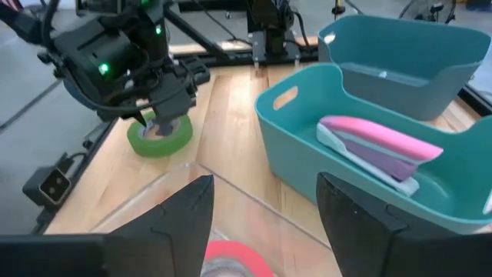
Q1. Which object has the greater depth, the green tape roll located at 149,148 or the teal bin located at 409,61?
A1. teal bin

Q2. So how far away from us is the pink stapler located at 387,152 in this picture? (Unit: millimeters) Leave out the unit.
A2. 337

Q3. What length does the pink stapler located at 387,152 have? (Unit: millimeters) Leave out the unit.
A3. 151

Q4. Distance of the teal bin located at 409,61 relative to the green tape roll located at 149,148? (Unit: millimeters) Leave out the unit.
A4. 577

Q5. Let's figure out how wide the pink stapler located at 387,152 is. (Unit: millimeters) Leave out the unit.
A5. 68

